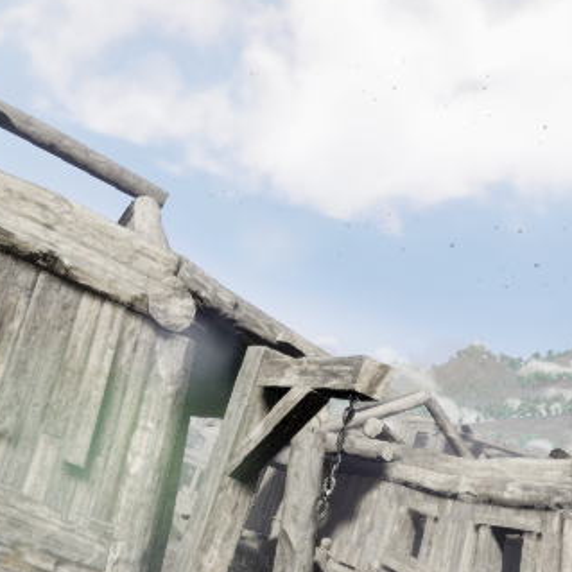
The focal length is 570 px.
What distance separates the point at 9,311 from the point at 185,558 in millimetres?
3093

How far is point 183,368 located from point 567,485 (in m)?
6.77

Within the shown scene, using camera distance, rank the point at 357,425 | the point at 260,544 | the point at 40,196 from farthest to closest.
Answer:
the point at 357,425 > the point at 260,544 > the point at 40,196

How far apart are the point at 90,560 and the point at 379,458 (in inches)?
346

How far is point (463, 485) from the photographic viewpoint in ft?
36.5

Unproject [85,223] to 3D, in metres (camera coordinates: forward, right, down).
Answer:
(6.02, -2.19, -0.67)

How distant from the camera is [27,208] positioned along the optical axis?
226 inches

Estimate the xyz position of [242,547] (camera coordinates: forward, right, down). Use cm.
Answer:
(1260, -100, 580)

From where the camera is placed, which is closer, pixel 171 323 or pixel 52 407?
pixel 52 407

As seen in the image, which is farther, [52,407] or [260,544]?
[260,544]

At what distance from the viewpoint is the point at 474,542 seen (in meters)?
10.5

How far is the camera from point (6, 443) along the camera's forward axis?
5.15m

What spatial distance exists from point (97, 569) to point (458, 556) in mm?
7521

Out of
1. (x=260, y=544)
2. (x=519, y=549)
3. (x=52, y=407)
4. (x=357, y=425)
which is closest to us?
(x=52, y=407)

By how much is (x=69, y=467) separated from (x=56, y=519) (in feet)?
1.56

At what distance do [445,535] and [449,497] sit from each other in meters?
0.70

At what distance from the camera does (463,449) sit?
2037 cm

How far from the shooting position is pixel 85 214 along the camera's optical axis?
6.05 m

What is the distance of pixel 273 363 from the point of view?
3.94 m

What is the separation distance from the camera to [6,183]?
18.6 feet

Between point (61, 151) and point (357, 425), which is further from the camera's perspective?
point (357, 425)

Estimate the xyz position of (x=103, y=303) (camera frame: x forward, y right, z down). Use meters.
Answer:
(5.93, -1.96, 0.20)

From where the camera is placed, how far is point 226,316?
6557 millimetres
